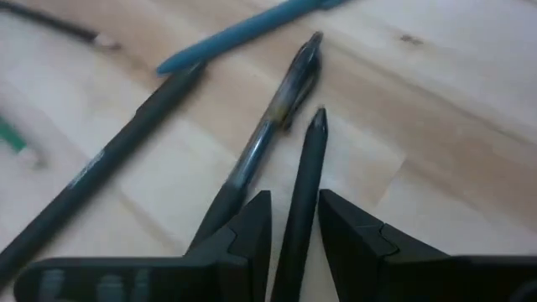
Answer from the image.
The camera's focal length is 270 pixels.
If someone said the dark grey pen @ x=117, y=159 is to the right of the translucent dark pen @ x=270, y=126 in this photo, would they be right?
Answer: no
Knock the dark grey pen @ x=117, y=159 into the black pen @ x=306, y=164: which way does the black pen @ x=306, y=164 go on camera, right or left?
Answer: right
